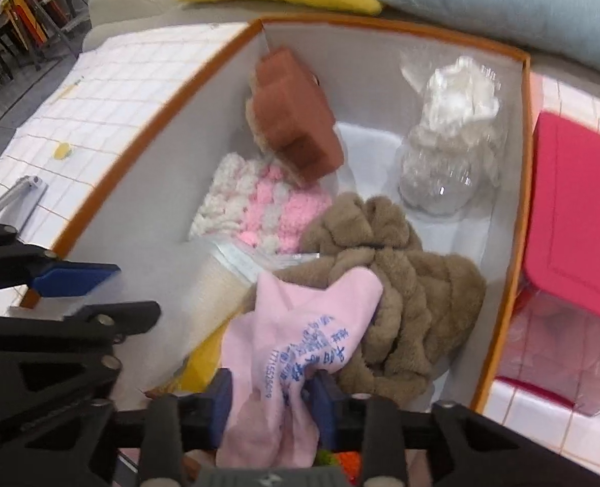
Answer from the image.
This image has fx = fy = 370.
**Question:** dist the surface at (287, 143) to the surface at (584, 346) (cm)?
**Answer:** Approx. 20.7 centimetres

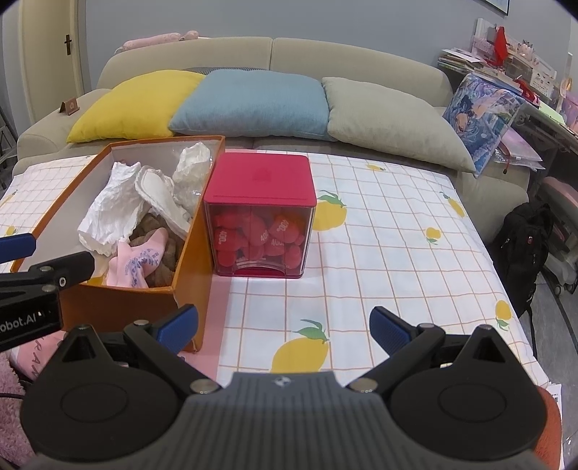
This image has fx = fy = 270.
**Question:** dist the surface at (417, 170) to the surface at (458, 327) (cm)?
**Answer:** Approx. 46.3 centimetres

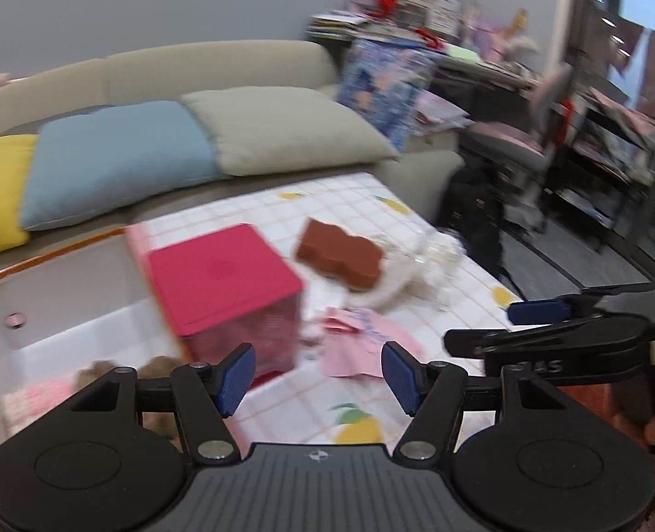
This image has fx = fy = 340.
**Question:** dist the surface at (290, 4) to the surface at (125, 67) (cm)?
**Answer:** Approx. 82.9 centimetres

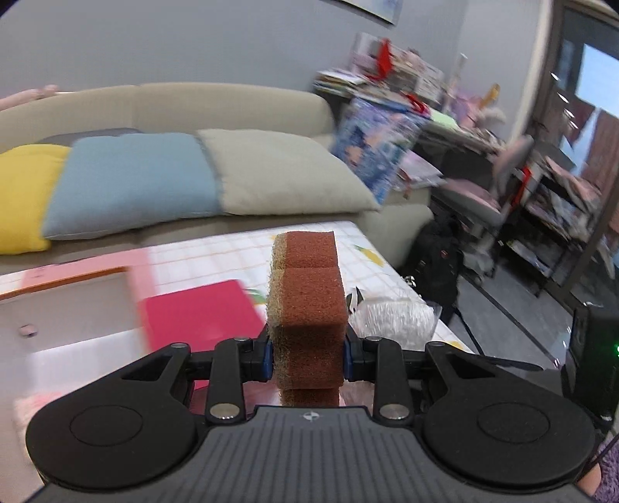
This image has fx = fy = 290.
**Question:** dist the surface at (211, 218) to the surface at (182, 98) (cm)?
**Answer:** Approx. 76.9 centimetres

